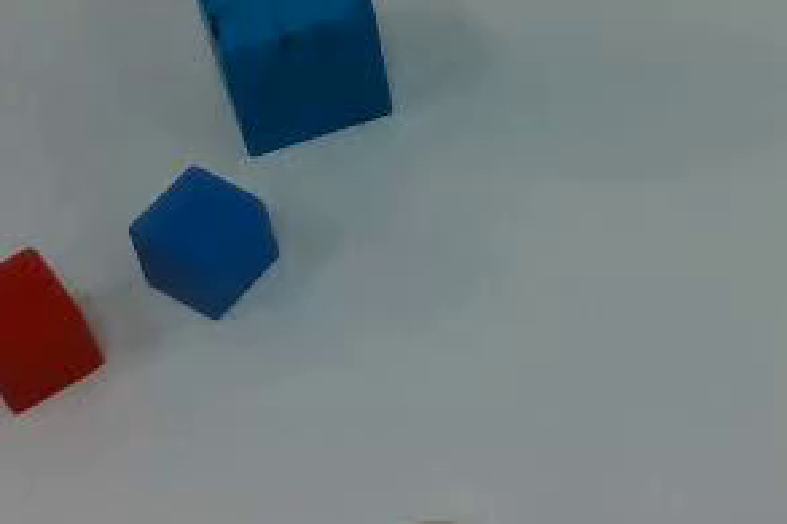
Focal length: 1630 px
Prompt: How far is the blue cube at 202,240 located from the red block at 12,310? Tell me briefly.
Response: approx 54mm

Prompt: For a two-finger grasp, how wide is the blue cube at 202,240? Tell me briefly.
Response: 40mm

